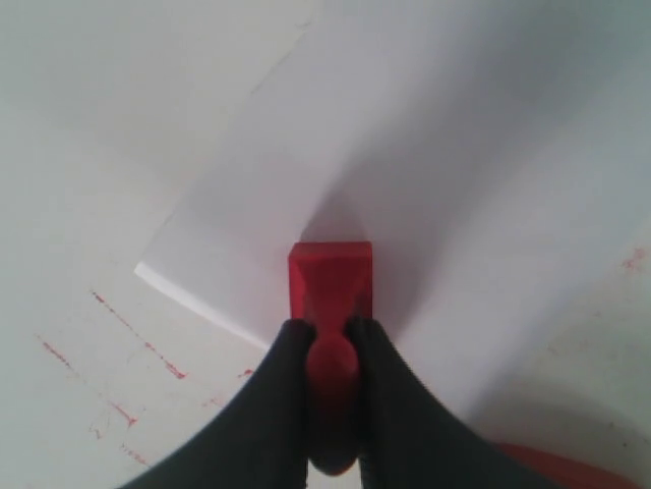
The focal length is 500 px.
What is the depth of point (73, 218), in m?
0.134
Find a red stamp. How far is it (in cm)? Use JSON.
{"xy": [331, 280], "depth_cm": 11.4}
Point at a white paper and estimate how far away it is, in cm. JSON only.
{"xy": [407, 153], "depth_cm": 12.6}
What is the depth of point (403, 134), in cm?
12.5
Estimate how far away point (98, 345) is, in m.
0.140
